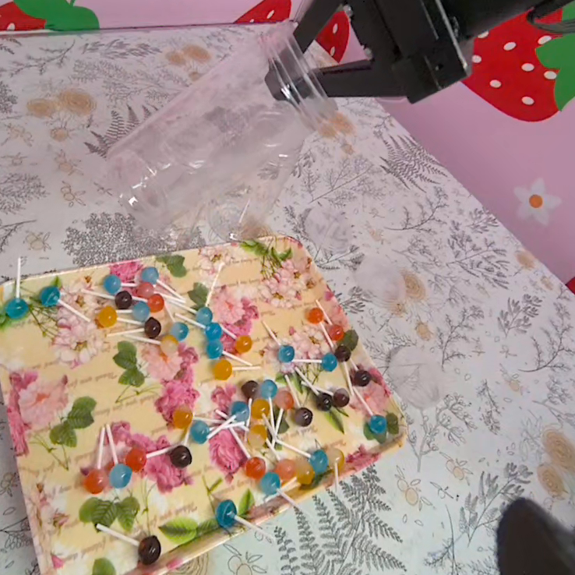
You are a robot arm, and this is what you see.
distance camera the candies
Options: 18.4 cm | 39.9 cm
39.9 cm

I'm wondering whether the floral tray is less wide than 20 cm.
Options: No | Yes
No

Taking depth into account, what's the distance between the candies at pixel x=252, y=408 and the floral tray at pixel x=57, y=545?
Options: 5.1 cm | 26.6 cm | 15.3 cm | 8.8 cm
15.3 cm

